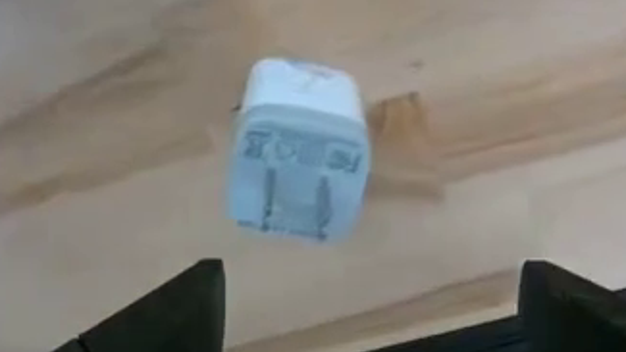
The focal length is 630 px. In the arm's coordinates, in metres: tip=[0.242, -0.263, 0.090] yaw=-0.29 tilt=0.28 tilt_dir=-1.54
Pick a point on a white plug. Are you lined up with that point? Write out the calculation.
White plug: pixel (299, 172)
Spot straight below the gripper: (346, 153)
Offset right in the image ≈ -0.011 m
Offset up in the image ≈ -0.003 m
Image right, in the arm's axes = (cos(yaw), sin(yaw)) = (cos(-0.29), sin(-0.29)) = (0.958, -0.286)
Image up, in the arm's axes = (-sin(yaw), cos(yaw)) = (0.286, 0.958)
Move = offset right × image right + offset up × image up = -0.011 × (0.958, -0.286) + (-0.003) × (0.286, 0.958) = (-0.011, 0.000) m
Target = tip + move = (0.242, -0.263) + (-0.011, 0.000) = (0.231, -0.263) m
Distance to move = √((-0.011)² + 0.000²) = 0.011 m
Lined up (within 0.02 m)? 0.011 < 0.02, so yes
